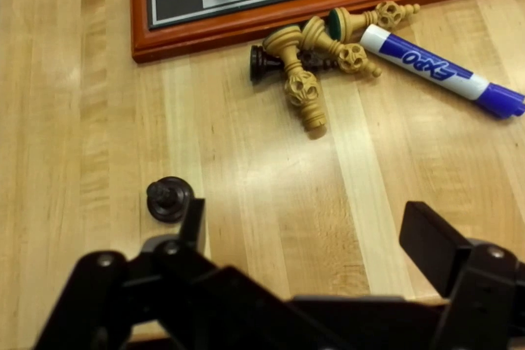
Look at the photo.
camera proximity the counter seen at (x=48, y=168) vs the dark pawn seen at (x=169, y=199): dark pawn
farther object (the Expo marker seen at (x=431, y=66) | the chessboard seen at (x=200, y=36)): chessboard
